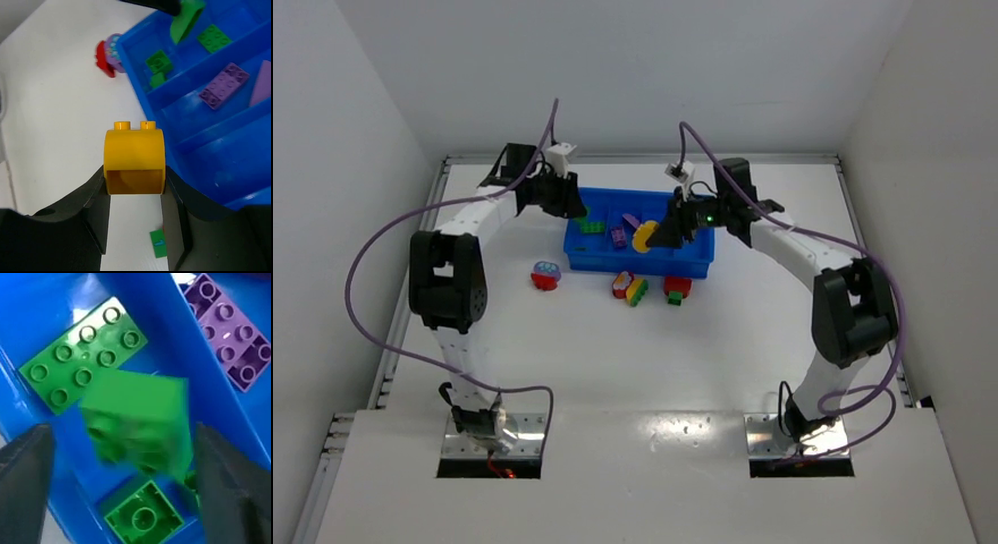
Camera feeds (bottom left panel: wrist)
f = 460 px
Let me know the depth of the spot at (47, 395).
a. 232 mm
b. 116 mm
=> a.
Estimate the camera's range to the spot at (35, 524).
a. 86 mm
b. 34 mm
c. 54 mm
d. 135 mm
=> d.
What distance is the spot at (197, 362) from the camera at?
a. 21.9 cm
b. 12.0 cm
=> a.
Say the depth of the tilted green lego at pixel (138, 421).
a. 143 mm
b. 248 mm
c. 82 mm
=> a.
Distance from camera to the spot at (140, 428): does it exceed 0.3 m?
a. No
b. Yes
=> a.
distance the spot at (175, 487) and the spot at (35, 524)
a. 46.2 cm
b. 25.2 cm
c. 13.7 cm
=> c.
